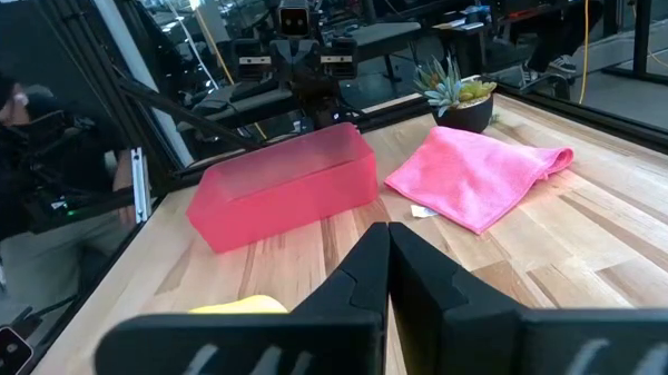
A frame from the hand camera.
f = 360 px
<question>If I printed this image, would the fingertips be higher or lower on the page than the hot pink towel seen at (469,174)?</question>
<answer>Lower</answer>
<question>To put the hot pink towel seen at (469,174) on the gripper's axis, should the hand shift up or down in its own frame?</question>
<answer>Down</answer>
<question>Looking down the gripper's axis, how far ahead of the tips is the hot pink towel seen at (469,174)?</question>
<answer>32.9 centimetres</answer>
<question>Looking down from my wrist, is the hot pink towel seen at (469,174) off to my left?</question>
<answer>No</answer>
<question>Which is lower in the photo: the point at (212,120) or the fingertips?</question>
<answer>The fingertips</answer>
